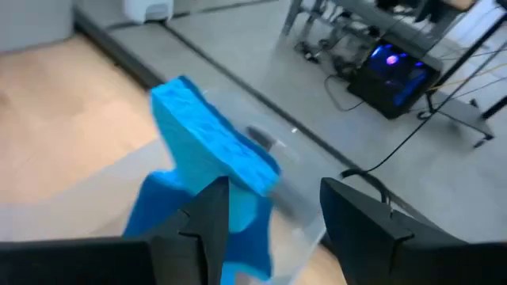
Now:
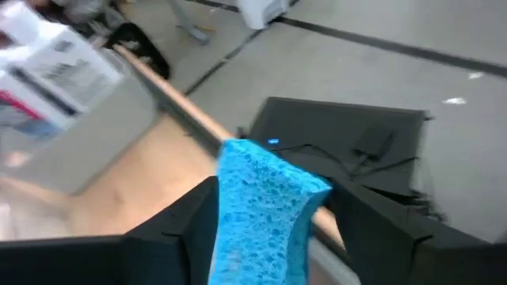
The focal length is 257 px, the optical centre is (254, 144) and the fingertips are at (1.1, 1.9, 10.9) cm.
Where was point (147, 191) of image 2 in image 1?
[57, 101]
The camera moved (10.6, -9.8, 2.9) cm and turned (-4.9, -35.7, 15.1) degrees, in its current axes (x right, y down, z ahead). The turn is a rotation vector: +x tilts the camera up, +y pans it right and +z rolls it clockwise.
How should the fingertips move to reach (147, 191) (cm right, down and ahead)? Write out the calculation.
Same point in image 1: (57, 101)
Lens distortion: small
Corrected for the turn = (57, 101) rotated by (4.9, 35.7, -15.1) degrees = (238, 113)
Shift in x = 238 - 147 = 91 px
Pixels from centre = 238 - 254 = -16 px
Depth = (focal length · move right - pixels from centre · move ahead) / shift = (257 · 10.6 - (-16) · 2.9) / 91 = (2724.2 - (-46.4)) / 91 = 2770.6 / 91 = 30.4 cm
Right of the camera = (x - centre x) · depth / focal length = (147 - 254) · 30.4 / 257 = -12.7 cm
Down from the camera = (y - centre y) · depth / focal length = (191 - 144) · 30.4 / 257 = 5.6 cm
From the fingertips = (right, down, depth) - fingertips = (-12.7, 5.6, 30.4) - (1.1, 1.9, 10.9) = (-13.8, 3.7, 19.5) cm
Between the fingers? no
